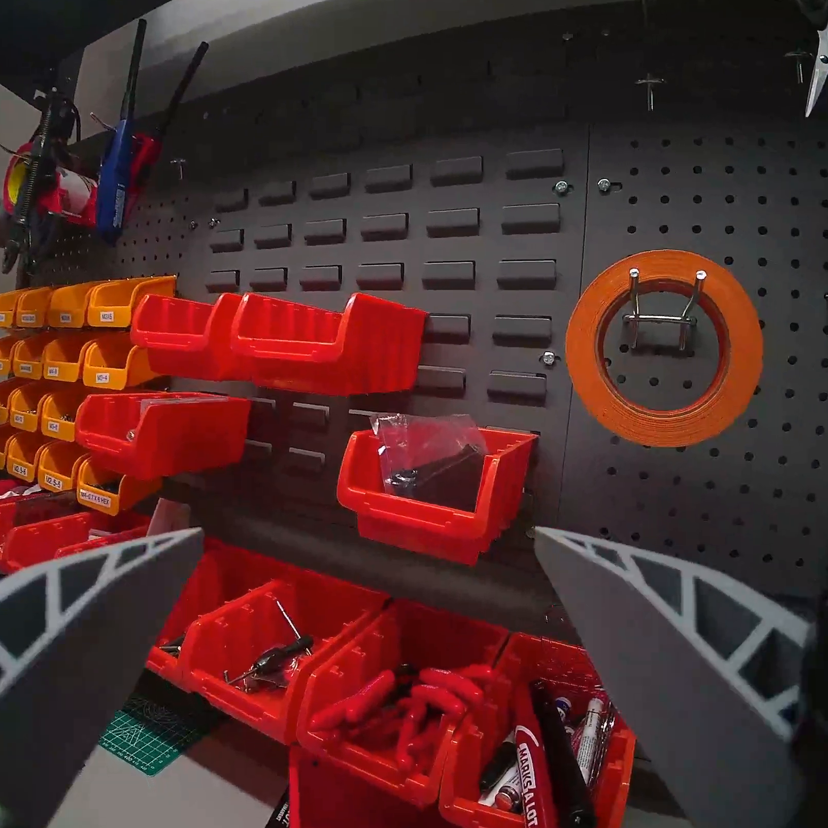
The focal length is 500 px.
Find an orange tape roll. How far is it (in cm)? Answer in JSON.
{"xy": [665, 419], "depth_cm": 28.6}
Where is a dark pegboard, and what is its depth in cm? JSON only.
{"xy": [776, 479], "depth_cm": 34.2}
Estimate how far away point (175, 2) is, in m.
0.85
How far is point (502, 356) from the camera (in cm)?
44.8
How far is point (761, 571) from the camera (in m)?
0.34
